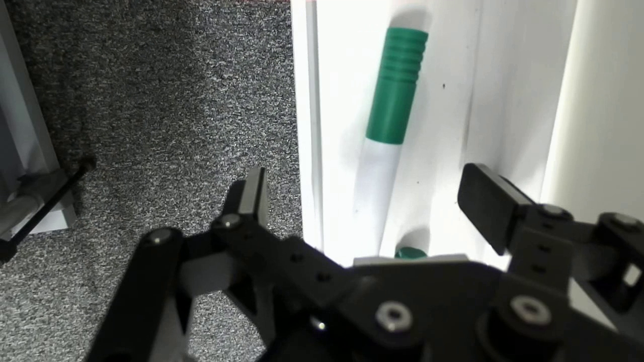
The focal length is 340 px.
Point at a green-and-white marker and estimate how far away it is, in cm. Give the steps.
Pixel: (405, 40)
Edge pixels: (365, 138), (401, 146)
Size in pixels = √((401 − 365)² + (146 − 138)²) = 37 px
Physical size ≈ 1.5 cm
Distance = focal length × physical size ÷ size in pixels = 340 × 1.5 ÷ 37 = 13.8 cm
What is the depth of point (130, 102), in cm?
71.7
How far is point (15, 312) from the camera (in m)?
0.796
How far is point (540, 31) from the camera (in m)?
0.138
